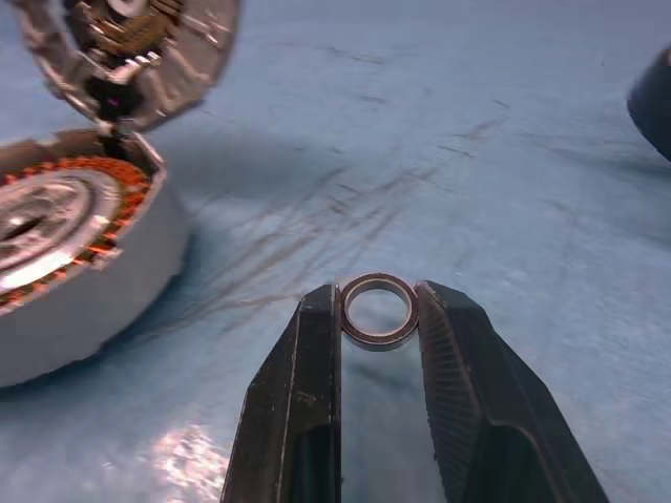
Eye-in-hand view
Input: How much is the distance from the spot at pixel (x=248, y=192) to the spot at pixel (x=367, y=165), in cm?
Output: 5.2 centimeters.
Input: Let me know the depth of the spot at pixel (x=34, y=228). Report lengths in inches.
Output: 5.1 inches.
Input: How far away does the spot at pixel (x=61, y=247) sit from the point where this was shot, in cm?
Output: 12.0 centimeters.
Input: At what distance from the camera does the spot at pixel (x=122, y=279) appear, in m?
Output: 0.114 meters.
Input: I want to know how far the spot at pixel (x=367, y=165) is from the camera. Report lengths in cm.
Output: 17.9 centimeters.
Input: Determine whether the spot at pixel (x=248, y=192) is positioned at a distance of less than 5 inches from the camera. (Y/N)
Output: N.
